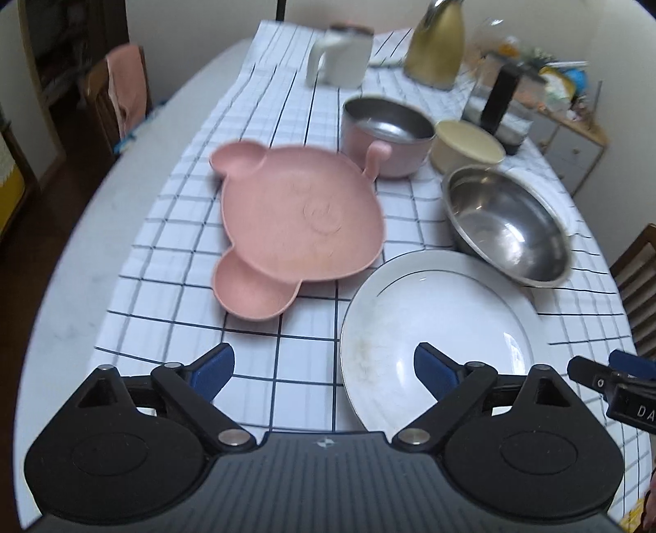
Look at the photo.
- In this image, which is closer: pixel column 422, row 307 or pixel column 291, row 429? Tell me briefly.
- Should be pixel column 291, row 429.
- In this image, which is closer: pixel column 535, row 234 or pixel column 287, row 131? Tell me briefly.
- Should be pixel column 535, row 234.
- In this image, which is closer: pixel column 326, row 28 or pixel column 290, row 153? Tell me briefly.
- Should be pixel column 290, row 153.
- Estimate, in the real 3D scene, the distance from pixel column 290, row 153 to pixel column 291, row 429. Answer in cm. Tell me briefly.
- My estimate is 30.6 centimeters.
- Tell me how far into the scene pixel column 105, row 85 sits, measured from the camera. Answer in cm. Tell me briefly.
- Roughly 64.2 centimeters.
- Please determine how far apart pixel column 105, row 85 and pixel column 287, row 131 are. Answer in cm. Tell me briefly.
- Straight line: 76.1 centimeters.
